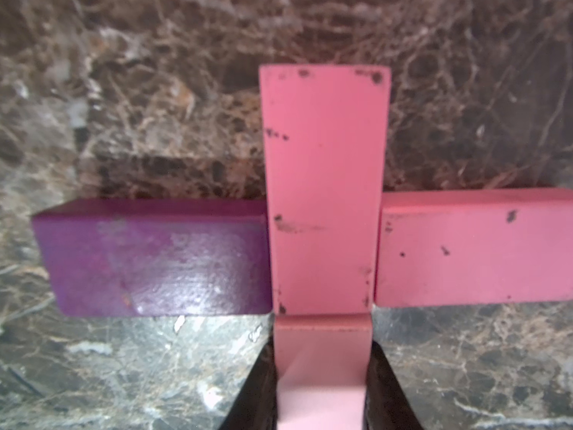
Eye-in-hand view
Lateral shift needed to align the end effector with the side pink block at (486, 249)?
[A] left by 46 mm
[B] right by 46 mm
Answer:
[B] right by 46 mm
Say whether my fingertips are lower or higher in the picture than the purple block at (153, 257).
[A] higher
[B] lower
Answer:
[B] lower
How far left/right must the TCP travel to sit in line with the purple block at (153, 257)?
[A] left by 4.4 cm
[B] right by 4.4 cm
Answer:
[A] left by 4.4 cm
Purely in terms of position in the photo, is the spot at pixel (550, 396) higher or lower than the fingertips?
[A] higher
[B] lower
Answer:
[B] lower
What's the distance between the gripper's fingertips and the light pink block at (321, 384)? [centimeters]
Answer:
1.3 cm.
